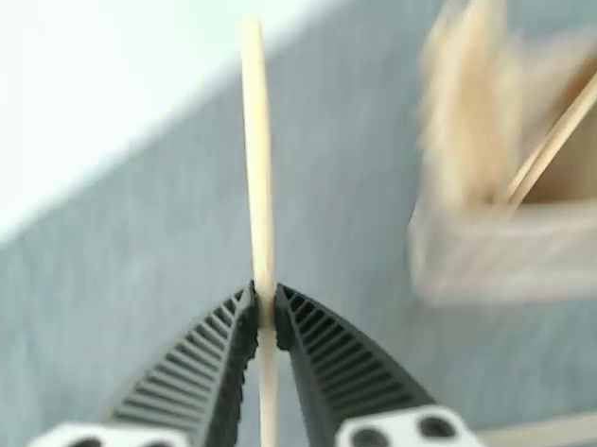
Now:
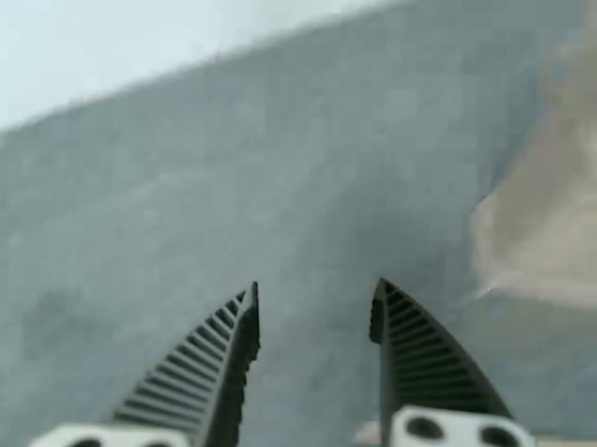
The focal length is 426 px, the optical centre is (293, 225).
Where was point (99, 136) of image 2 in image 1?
[73, 228]
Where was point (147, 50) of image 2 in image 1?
[95, 142]
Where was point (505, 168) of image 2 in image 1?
[428, 176]
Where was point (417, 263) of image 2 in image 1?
[371, 279]
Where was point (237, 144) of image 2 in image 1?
[195, 207]
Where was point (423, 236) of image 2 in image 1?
[371, 254]
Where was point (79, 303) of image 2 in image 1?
[92, 386]
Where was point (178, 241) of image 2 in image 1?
[164, 309]
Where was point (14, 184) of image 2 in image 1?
[9, 291]
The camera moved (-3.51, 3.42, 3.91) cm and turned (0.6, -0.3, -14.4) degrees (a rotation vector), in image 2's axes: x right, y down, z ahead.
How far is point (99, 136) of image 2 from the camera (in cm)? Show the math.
Same point in image 1: (73, 228)
Lens distortion: small
With the camera's turn undone = (73, 228) rotated by (-0.6, 0.3, 14.4) degrees = (81, 178)
Parallax in y = 178 - 136 = 42 px
Pixels from centre = 178 - 225 = -47 px
Depth = (focal length · move down - pixels from centre · move ahead) / parallax = (426 · 3.42 - (-47) · 3.91) / 42 = (1456.92 - (-183.77)) / 42 = 1640.69 / 42 = 39.1 cm
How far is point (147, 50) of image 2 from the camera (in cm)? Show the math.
Same point in image 1: (95, 142)
Lens distortion: small
With the camera's turn undone = (95, 142) rotated by (-0.6, 0.3, 14.4) degrees = (124, 101)
Parallax in y = 101 - 50 = 51 px
Pixels from centre = 101 - 225 = -124 px
Depth = (focal length · move down - pixels from centre · move ahead) / parallax = (426 · 3.42 - (-124) · 3.91) / 51 = (1456.92 - (-484.84)) / 51 = 1941.76 / 51 = 38.1 cm
